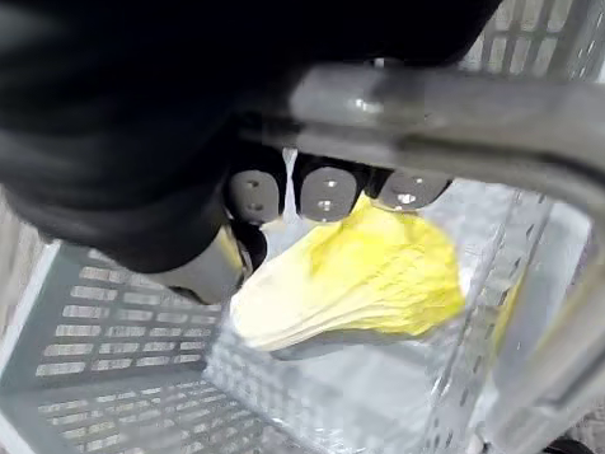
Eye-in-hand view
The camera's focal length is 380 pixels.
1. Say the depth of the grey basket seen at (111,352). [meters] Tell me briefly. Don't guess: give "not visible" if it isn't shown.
0.289 m, roughly.
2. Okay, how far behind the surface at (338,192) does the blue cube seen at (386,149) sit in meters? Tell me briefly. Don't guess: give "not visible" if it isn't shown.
not visible
